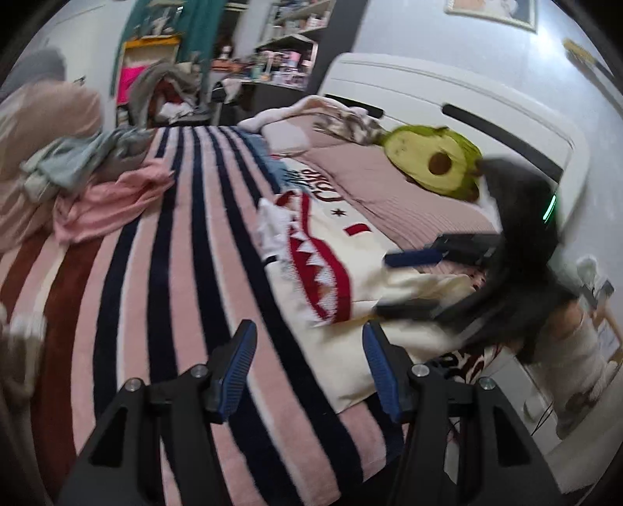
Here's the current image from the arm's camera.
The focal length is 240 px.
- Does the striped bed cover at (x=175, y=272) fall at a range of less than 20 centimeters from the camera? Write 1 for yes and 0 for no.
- 0
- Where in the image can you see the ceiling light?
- not in this picture
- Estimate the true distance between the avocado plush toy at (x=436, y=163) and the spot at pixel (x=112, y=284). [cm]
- approx. 84 centimeters
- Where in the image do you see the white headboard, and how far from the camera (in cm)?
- (x=467, y=105), 60 centimeters
